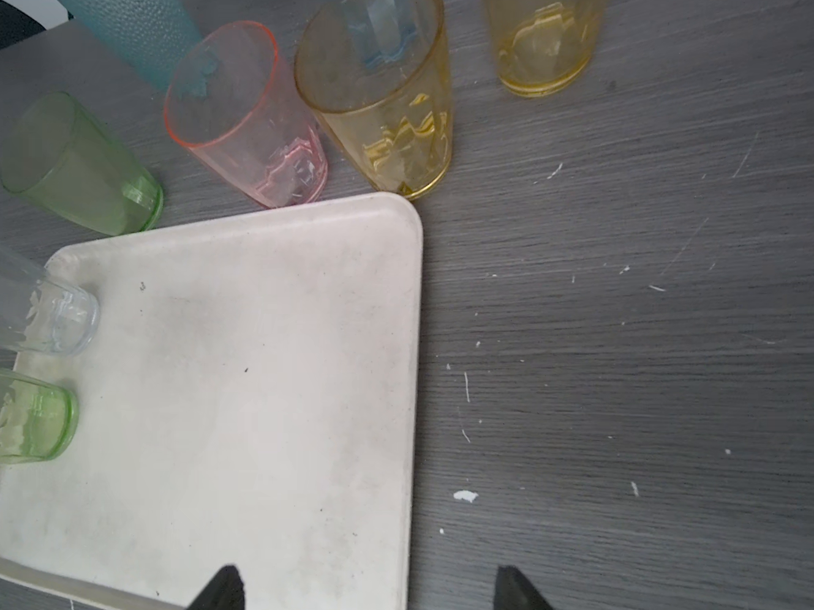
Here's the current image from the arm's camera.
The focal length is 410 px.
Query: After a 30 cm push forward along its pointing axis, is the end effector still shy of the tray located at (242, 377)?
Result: Nope.
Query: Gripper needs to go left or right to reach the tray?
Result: left
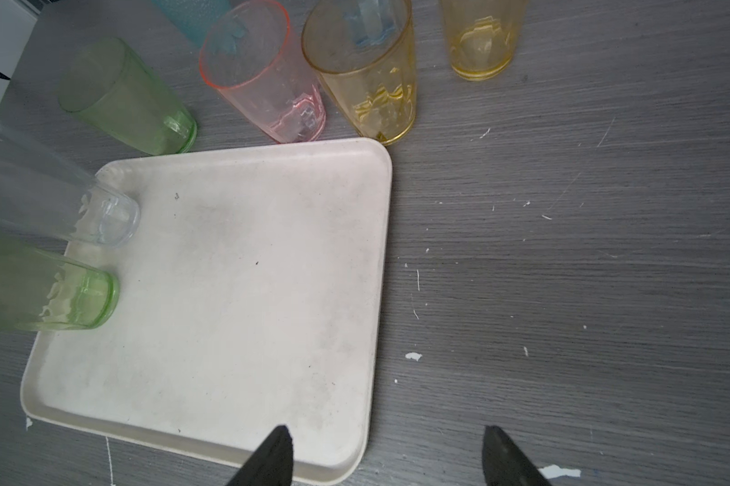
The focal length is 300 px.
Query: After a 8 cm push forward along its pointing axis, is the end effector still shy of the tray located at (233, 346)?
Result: Yep.
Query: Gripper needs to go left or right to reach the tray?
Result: left
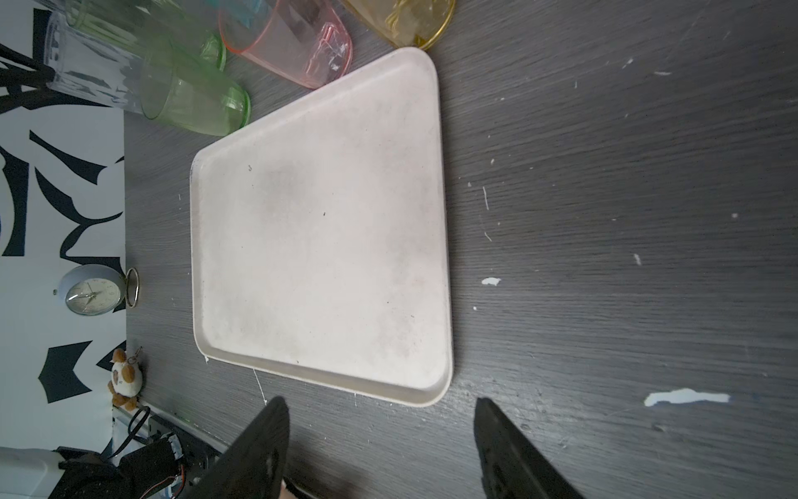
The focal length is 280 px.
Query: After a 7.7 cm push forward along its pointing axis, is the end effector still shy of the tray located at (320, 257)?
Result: Yep.
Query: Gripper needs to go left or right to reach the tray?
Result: left
